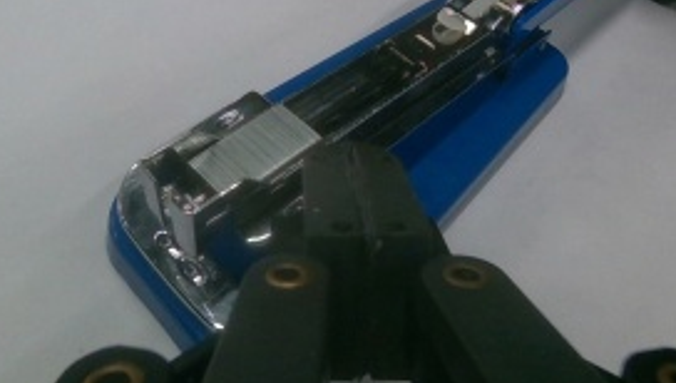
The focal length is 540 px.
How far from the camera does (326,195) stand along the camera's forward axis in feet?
0.269

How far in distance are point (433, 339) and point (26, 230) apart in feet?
0.335

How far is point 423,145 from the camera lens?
0.132 metres

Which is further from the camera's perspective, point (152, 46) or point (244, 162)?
point (152, 46)

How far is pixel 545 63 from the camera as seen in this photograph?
159 mm

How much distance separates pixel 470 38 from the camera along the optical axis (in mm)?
132

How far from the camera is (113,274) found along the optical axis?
4.69 inches

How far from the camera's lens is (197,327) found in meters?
0.102

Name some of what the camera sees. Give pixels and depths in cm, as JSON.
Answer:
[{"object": "stapler", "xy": [351, 108], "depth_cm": 11.4}]

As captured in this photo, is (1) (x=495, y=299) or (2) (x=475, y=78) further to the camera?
(2) (x=475, y=78)

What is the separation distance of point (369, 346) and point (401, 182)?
25mm

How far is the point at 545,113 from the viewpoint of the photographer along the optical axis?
161 millimetres

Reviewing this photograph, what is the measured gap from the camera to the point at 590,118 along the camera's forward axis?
0.540 ft

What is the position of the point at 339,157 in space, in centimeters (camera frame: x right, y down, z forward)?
(0.0, -0.6, 9.0)

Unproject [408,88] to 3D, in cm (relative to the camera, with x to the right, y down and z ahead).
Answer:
(1.6, -2.3, 12.1)

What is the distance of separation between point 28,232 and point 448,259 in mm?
100

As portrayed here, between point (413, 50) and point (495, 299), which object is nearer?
point (495, 299)

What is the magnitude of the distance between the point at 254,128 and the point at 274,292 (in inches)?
1.76
